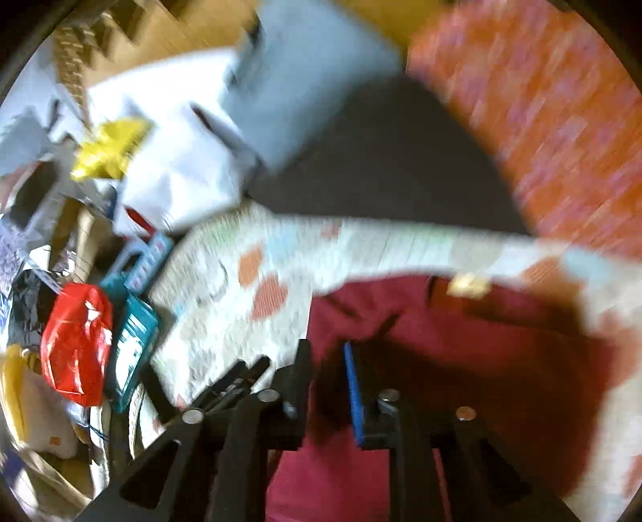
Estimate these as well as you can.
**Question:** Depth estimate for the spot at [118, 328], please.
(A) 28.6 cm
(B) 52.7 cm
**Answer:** (B) 52.7 cm

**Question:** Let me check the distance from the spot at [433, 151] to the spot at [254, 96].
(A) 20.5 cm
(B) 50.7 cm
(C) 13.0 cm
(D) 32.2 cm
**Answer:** (D) 32.2 cm

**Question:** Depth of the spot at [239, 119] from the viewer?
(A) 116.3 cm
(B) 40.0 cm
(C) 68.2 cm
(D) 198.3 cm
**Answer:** (B) 40.0 cm

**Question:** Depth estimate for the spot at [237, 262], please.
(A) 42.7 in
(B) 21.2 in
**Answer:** (B) 21.2 in

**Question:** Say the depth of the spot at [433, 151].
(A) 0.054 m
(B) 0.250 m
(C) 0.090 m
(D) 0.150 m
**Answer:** (B) 0.250 m

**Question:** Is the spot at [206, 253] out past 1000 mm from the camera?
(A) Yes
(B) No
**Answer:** (B) No

